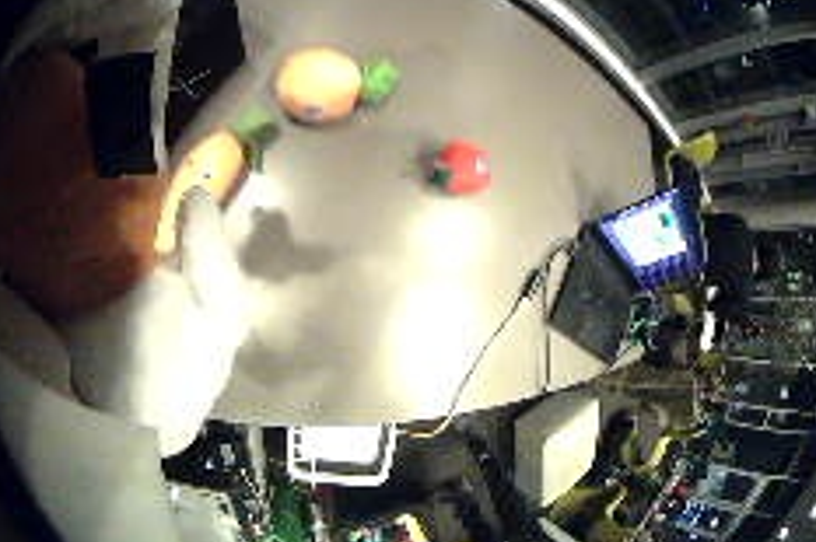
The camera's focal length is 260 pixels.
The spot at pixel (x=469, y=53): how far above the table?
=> 0.0 centimeters
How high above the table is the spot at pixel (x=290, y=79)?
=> 6.7 centimeters
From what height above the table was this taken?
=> 35.8 centimeters
